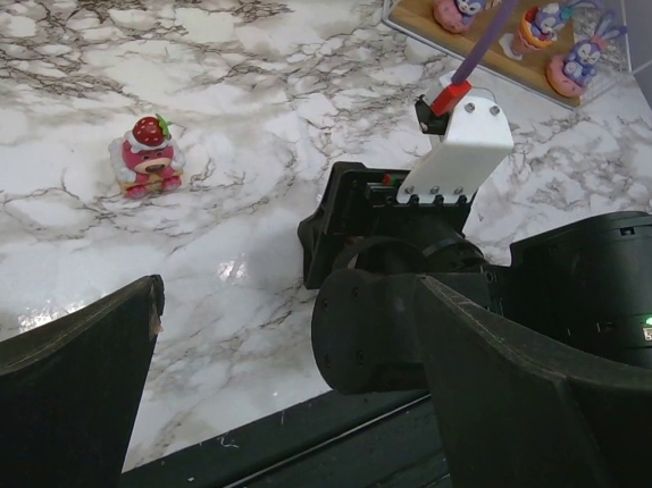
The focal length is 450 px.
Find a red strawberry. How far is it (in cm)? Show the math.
Position in the image: (147, 129)
Edge pixels: (141, 119), (154, 145)
Span in the image = sqrt((154 - 141)**2 + (145 - 119)**2) = 29 px
True span ~ 2.0 cm
Depth = focal length * true span / span in the image = 450 * 2.0 / 29 = 31.0 cm
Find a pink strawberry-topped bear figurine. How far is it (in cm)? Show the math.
Position in the image: (147, 158)
Edge pixels: (114, 171), (176, 146)
Span in the image = sqrt((176 - 114)**2 + (171 - 146)**2) = 67 px
True span ~ 4.9 cm
Depth = focal length * true span / span in the image = 450 * 4.9 / 67 = 32.9 cm
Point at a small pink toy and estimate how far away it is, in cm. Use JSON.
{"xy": [570, 72], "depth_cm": 55.9}
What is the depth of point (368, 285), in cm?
19.2
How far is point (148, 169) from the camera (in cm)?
32.9
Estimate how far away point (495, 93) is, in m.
0.553
